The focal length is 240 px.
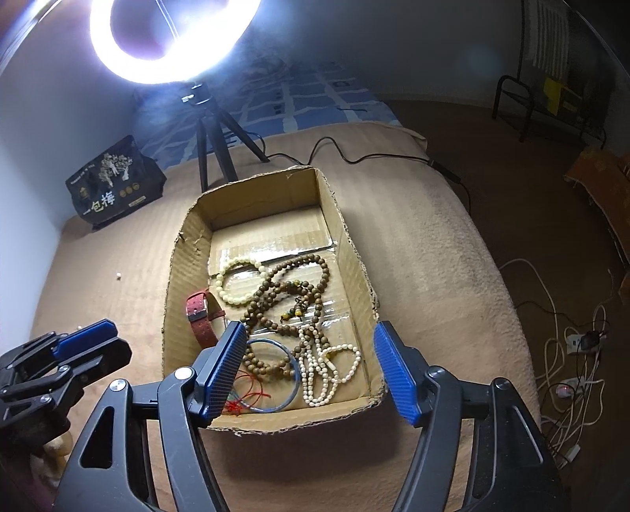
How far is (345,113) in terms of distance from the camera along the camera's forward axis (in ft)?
1.719

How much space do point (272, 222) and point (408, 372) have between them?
267mm

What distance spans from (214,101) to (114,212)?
0.350 m

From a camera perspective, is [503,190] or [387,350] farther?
[503,190]

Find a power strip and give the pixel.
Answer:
(575, 342)

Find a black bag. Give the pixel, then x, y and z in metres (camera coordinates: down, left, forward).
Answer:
(114, 181), at (-0.167, 0.406, 0.362)

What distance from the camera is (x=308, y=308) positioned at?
0.237m

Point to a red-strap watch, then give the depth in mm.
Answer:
[201,315], 188 mm

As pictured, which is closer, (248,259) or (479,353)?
(479,353)

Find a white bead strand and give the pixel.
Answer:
(323, 370)

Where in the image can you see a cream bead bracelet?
[236,284]

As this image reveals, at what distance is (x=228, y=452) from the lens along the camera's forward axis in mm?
169

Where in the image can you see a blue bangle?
[276,374]

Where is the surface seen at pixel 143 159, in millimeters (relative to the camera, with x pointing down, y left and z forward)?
(-200, 325, 362)

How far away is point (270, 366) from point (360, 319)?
0.092 metres

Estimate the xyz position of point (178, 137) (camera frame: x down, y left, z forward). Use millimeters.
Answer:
(-413, 439, 643)

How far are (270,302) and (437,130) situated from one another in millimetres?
1305

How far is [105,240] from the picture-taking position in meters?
0.388

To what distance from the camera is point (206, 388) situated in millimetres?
69

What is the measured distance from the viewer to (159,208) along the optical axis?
40.0 cm

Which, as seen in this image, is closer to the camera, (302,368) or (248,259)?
(302,368)

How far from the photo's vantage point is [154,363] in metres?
0.228

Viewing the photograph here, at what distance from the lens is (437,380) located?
6.7 centimetres
